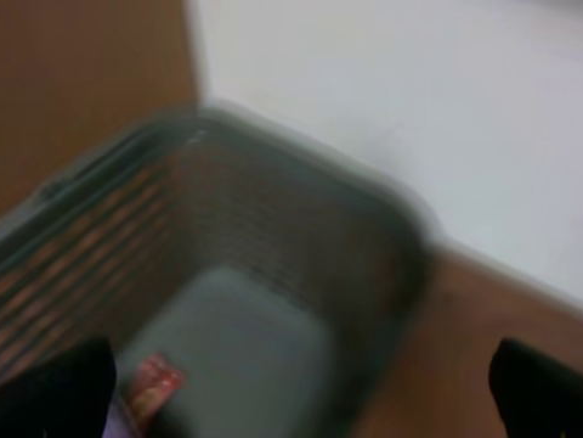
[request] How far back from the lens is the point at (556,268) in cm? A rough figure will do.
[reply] 54 cm.
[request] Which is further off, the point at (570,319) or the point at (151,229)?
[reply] The point at (570,319).
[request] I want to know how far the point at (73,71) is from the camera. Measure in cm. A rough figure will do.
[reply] 49 cm.
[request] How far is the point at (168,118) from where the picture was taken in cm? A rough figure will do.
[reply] 39 cm.
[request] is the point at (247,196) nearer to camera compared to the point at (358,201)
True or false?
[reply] False.
